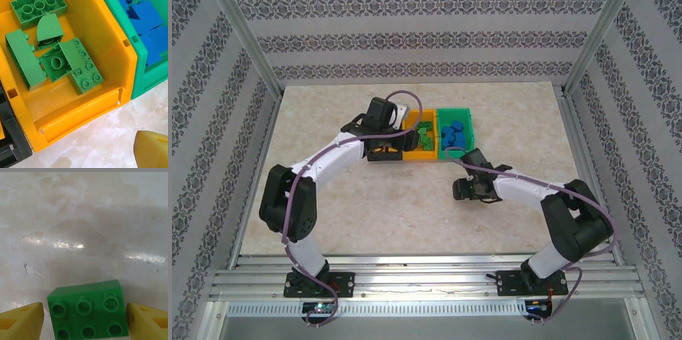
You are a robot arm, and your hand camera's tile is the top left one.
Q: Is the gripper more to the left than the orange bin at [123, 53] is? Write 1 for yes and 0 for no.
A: 1
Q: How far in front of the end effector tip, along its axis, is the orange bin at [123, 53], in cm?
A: 10.3 centimetres or so.
